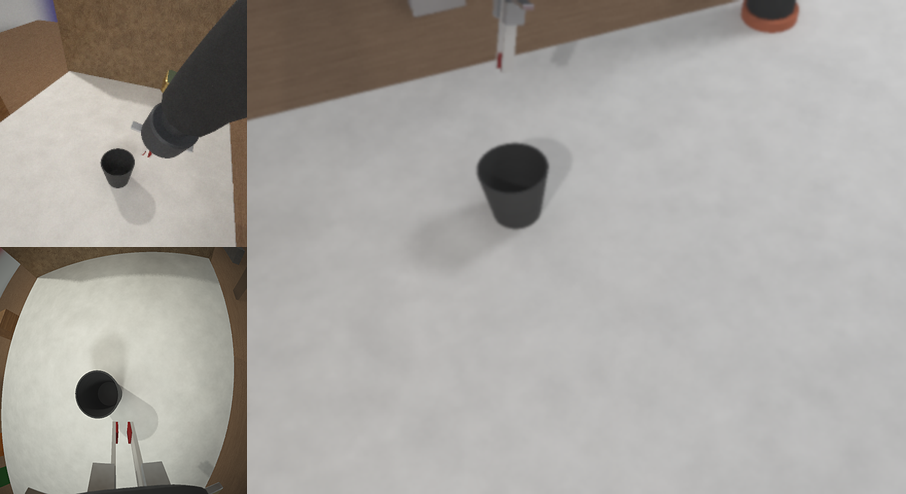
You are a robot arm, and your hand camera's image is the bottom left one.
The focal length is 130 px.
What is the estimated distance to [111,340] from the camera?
33.3cm

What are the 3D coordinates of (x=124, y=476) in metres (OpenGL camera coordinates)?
(0.009, -0.278, -0.271)

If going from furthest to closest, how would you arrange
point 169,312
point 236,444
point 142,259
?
point 236,444, point 142,259, point 169,312

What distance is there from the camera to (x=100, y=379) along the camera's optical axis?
0.286 m

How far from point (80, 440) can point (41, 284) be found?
0.688 meters

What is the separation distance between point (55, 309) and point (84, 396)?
1.131 feet

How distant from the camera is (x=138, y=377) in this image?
12.01 inches

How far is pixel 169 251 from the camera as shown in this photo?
1.102 feet

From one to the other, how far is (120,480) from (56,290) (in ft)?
2.274

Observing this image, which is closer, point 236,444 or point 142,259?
point 142,259

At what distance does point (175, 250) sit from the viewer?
0.326 metres

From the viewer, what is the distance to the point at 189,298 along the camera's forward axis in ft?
0.998

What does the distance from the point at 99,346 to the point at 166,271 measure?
0.328 metres

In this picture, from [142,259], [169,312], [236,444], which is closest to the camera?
[169,312]

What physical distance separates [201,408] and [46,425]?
1.414 ft

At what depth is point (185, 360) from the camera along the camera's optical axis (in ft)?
0.941

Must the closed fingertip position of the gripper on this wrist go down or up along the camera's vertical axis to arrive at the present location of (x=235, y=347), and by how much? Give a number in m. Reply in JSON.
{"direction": "up", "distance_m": 0.294}

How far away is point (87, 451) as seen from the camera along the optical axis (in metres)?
0.302

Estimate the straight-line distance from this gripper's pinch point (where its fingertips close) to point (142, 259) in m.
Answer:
0.517

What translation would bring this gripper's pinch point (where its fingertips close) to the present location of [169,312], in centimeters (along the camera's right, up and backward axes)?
(12.4, 21.0, -18.2)

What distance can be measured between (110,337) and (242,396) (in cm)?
143.0

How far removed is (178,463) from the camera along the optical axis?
0.822ft

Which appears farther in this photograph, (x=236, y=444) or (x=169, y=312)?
(x=236, y=444)

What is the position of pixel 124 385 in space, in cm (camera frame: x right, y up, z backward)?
(0.3, -3.5, -30.9)

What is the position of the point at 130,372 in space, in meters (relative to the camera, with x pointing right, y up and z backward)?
(0.016, -0.004, -0.311)
